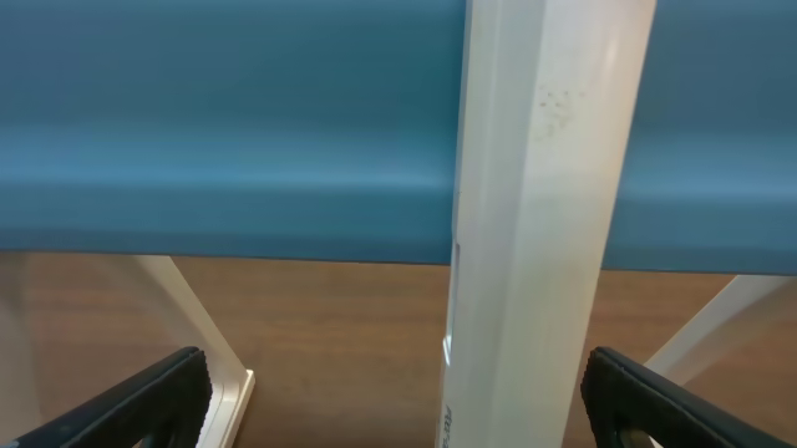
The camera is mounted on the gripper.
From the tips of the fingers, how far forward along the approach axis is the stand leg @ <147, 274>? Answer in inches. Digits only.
3.0
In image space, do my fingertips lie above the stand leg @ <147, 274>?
no
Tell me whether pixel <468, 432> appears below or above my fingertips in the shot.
below
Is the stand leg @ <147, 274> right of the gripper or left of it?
left
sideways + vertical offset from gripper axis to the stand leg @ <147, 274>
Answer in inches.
4.5 to the left, 1.2 down
